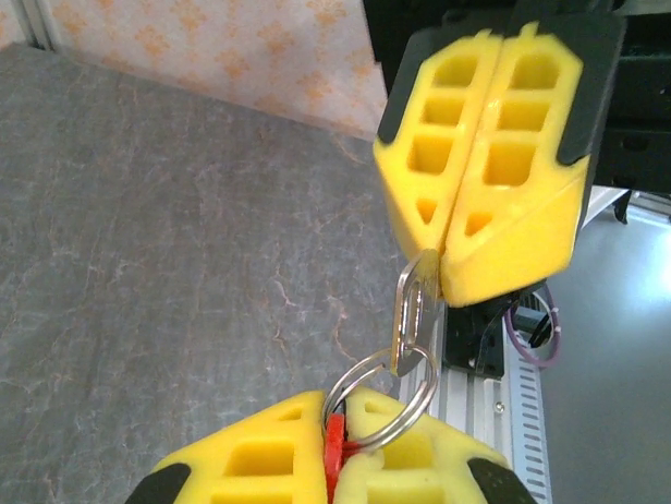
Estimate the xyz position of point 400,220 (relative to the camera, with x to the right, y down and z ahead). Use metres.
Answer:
(0.016, -0.008, 0.106)

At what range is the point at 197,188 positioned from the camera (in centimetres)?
57.2

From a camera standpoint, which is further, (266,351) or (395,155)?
(266,351)

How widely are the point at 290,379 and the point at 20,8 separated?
73.8 cm

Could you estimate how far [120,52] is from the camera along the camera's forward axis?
0.74 meters

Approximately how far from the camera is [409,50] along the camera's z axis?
118 millimetres

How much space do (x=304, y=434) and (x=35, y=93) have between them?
2.487 ft

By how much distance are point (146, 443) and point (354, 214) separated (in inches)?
14.45

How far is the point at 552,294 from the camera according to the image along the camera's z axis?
1.863ft

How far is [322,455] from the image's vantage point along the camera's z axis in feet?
0.21

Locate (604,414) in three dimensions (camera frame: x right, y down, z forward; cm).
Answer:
(29.9, 18.0, 47.3)

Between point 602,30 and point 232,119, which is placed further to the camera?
point 232,119

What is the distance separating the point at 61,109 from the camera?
24.29 inches

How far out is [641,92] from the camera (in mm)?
121

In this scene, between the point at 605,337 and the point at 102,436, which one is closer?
the point at 102,436

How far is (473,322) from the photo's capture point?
1.637 feet

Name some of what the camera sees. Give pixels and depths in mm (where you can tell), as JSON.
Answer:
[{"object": "desk", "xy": [155, 229], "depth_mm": 518}, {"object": "key", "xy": [411, 316]}, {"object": "keyring", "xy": [336, 445]}]

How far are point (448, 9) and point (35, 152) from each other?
24.00 inches
